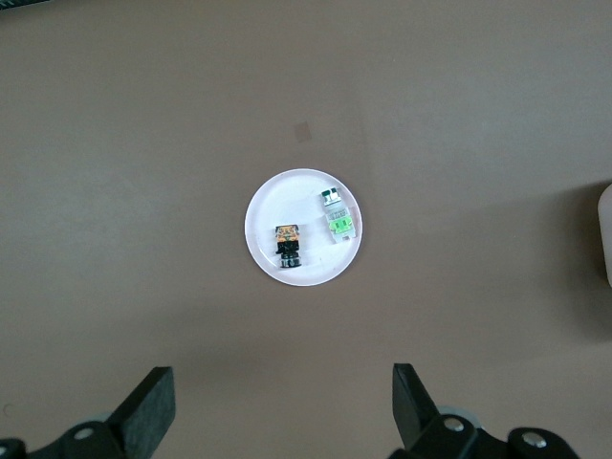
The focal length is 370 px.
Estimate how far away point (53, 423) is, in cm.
62.9
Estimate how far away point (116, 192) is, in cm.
60.5
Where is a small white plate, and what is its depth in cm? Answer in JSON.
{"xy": [290, 200], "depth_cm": 59.3}
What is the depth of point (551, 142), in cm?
57.8
